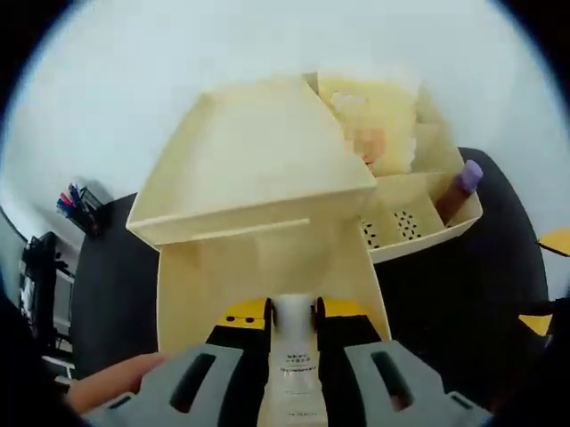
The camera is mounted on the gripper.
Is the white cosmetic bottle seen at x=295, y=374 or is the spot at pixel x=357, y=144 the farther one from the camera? spot at pixel x=357, y=144
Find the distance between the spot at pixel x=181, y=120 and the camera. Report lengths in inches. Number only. 5.8
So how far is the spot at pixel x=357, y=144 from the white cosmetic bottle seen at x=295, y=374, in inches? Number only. 8.6
